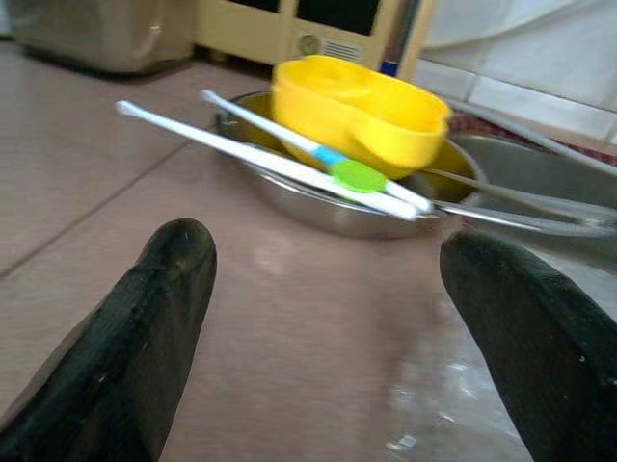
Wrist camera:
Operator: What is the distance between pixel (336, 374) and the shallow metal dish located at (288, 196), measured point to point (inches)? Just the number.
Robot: 3.5
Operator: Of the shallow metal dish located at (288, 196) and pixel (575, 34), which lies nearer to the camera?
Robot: shallow metal dish located at (288, 196)
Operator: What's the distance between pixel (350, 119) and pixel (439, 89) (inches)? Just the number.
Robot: 14.7
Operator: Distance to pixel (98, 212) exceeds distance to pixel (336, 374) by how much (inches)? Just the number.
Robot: 1.8
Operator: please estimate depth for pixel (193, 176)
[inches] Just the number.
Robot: 8.6
